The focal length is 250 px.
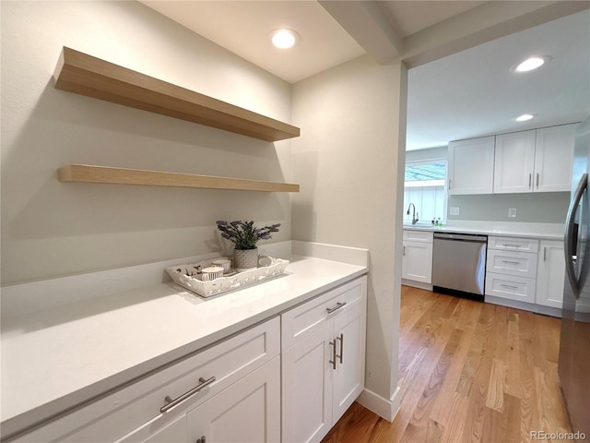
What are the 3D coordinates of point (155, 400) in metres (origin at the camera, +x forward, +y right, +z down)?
(0.65, -0.37, 0.47)

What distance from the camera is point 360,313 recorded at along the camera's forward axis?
4.85 feet

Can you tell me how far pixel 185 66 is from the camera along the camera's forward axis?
1292 mm

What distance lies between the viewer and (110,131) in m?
1.06

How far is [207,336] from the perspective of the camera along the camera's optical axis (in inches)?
28.8

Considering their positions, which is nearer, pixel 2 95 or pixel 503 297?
pixel 2 95

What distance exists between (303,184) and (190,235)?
877mm

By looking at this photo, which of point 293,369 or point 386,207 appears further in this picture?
point 386,207

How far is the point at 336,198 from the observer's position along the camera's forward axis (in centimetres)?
165

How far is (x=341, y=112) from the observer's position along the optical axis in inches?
62.9

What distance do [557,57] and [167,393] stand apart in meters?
2.69

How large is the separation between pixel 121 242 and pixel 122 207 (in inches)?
6.2

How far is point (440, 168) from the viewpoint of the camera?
4109 millimetres

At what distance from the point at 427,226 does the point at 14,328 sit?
4328mm

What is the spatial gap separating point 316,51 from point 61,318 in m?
1.76

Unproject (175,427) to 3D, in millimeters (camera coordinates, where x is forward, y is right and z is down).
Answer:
(683, -332, 574)

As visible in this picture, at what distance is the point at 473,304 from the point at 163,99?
3763mm

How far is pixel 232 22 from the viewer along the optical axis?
1.25m

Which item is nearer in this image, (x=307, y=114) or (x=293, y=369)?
(x=293, y=369)

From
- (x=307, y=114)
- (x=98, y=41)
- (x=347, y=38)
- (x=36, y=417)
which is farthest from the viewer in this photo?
(x=307, y=114)

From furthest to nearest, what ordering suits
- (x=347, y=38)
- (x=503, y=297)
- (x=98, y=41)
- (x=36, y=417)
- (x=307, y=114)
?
(x=503, y=297) → (x=307, y=114) → (x=347, y=38) → (x=98, y=41) → (x=36, y=417)

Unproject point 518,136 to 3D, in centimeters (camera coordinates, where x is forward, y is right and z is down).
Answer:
(308, 281, -107)

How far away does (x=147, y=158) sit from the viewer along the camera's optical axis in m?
1.17
